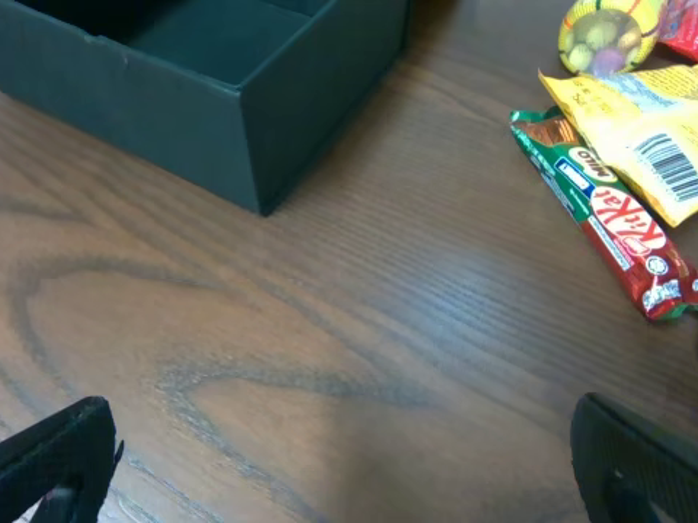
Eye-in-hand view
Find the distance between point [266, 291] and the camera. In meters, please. 0.222 meters
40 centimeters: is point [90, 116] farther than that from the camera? no
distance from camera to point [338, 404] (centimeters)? 19.4 centimeters
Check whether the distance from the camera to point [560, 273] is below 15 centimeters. no
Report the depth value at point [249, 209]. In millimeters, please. 246 millimeters
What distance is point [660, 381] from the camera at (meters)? 0.205 meters
